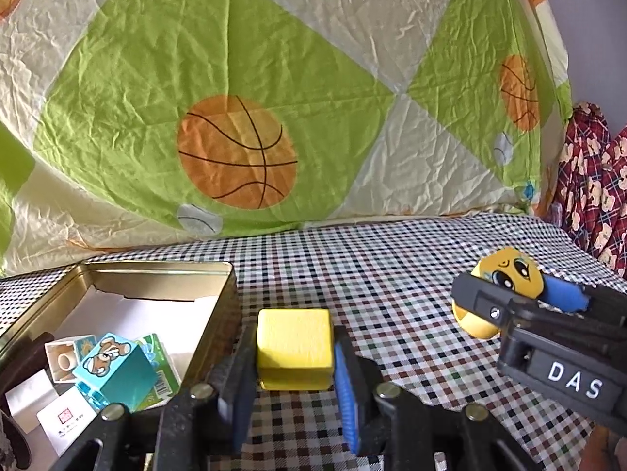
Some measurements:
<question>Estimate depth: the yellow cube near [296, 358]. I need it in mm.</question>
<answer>101 mm</answer>
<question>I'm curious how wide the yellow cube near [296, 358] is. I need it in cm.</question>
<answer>3 cm</answer>
